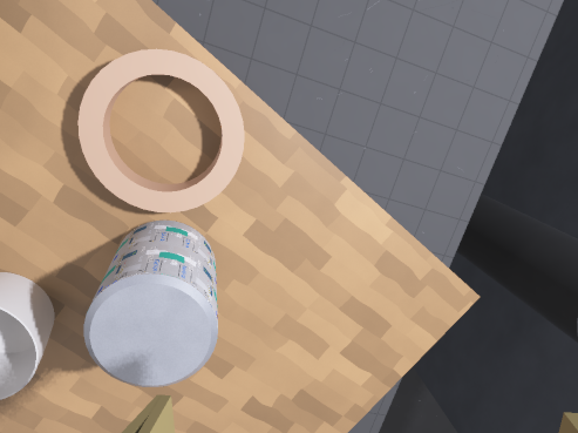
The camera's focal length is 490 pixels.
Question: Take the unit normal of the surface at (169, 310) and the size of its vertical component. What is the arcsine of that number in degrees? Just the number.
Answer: 90

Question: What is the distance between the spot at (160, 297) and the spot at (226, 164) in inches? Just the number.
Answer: 4.4

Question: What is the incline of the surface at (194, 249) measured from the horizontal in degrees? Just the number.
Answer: 90

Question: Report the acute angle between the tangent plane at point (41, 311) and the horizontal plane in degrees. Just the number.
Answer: 85

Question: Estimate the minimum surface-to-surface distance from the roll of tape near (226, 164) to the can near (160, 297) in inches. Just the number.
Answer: 0.4

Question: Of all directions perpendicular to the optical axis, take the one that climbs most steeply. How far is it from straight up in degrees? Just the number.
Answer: 71

